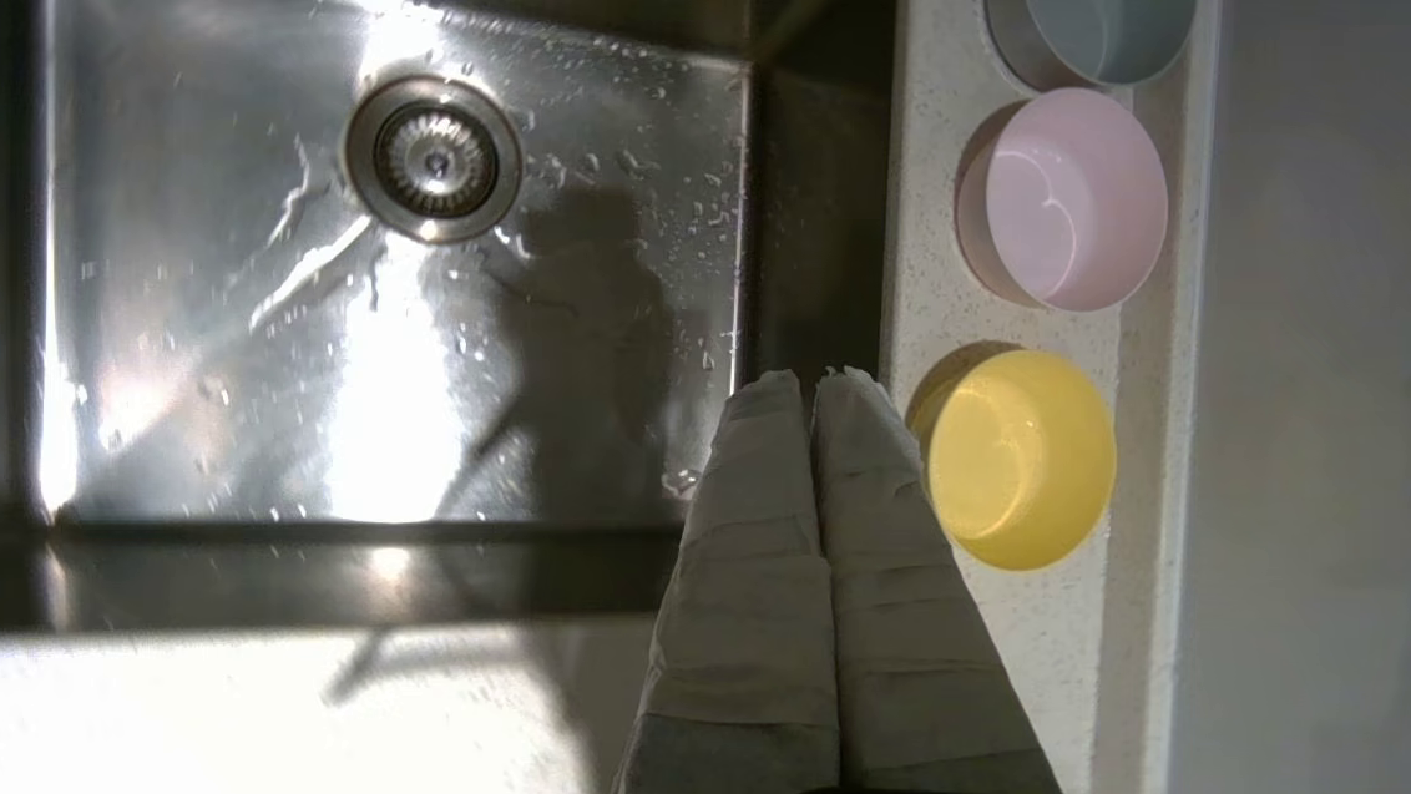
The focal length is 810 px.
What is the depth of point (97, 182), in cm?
51.3
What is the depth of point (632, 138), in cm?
61.9
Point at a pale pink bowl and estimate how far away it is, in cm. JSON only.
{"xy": [1062, 201], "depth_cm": 46.5}
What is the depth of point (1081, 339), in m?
0.48
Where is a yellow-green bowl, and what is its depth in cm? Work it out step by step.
Pixel: (1012, 425)
Endpoints: (981, 363), (1062, 556)
Size in pixels = sqrt((1062 - 981)^2 + (556 - 363)^2) = 209 px
Actual size: about 11.9 cm
Depth = focal length * actual size / size in pixels = 810 * 11.9 / 209 = 46.1 cm
